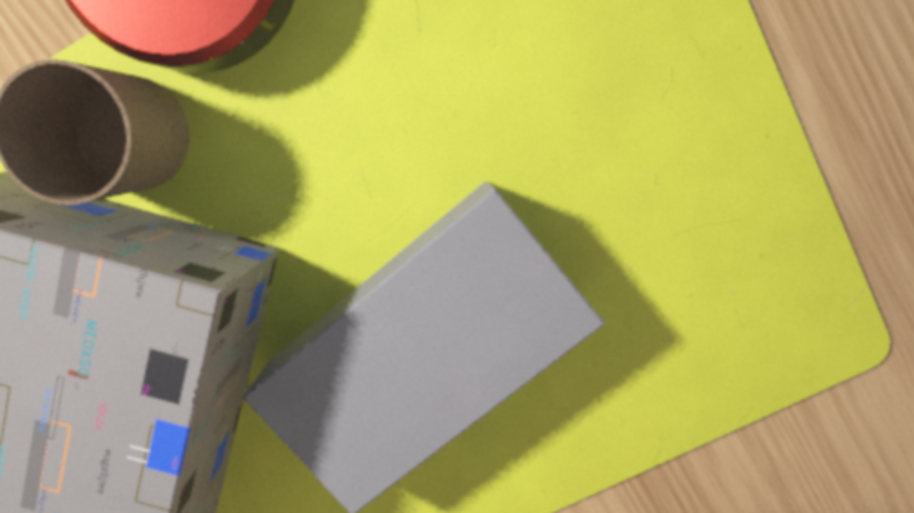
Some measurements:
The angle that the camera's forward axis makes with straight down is 10°.
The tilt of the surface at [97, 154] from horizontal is 1°.
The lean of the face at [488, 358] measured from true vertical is 90°.
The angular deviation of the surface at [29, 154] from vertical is 0°.
